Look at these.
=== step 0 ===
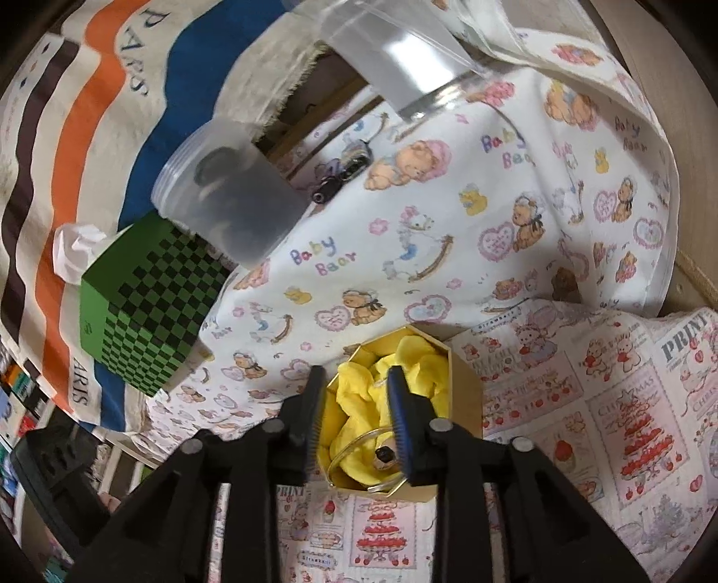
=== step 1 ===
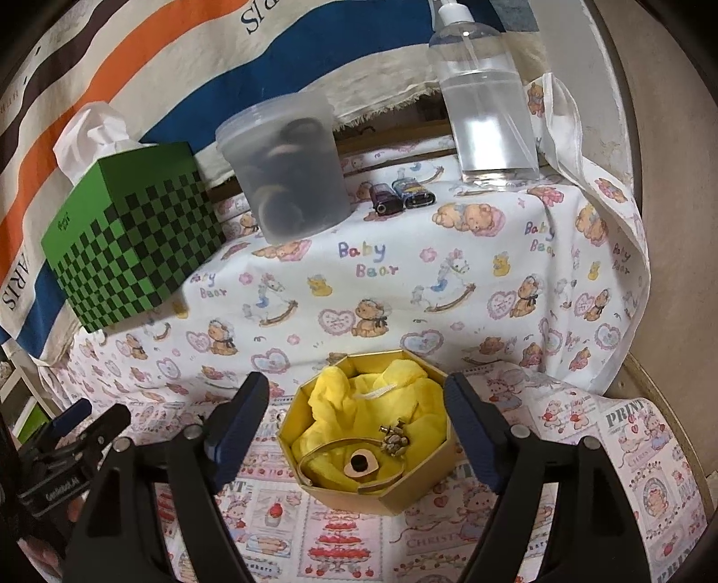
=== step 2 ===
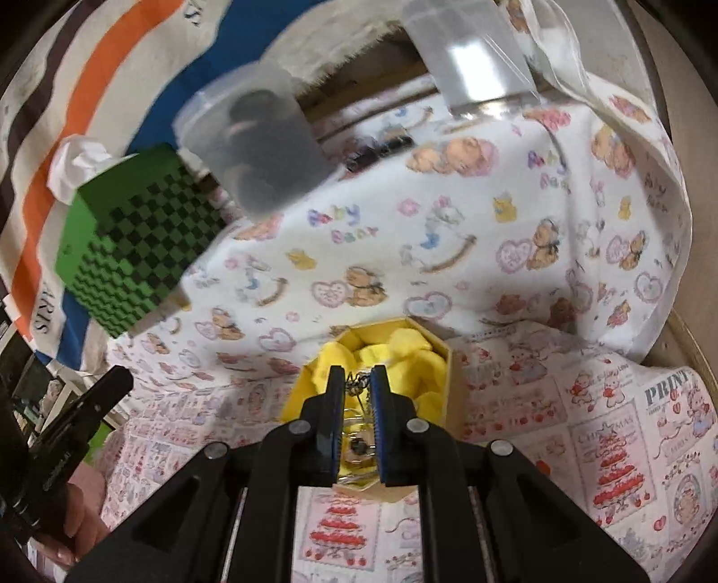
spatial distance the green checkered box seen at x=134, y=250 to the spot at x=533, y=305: 32.0 cm
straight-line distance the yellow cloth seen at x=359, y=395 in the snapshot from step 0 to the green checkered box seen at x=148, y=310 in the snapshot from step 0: 20.5 cm
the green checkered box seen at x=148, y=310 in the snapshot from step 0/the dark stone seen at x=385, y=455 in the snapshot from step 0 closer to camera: The dark stone
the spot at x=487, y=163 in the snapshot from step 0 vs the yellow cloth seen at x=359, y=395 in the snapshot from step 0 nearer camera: The spot at x=487, y=163 in the snapshot from step 0
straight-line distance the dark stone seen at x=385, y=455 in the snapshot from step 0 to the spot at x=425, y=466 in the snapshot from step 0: 11.0 cm
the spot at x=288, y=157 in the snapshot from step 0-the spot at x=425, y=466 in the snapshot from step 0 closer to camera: The spot at x=425, y=466 in the snapshot from step 0
